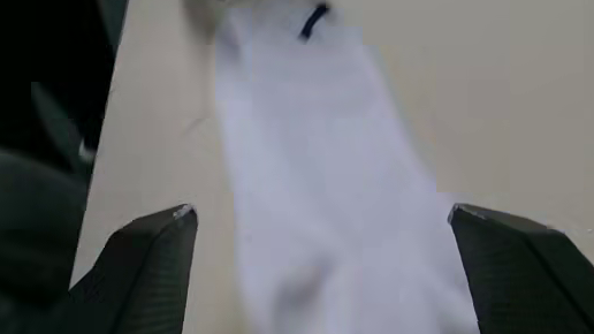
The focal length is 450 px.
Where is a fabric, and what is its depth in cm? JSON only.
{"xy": [353, 286], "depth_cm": 14.5}
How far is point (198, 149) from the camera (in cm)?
18.3
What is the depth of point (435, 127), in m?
0.192
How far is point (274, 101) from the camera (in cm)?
20.0
